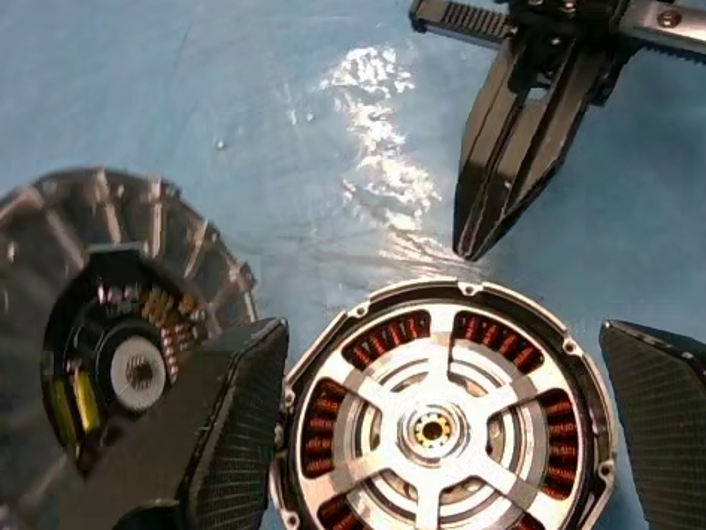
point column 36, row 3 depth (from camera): 38.8 centimeters
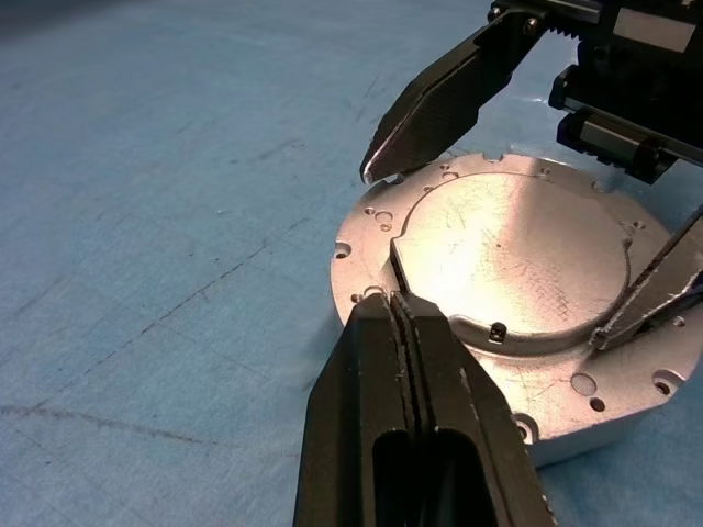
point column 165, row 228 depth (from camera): 17.1 centimeters
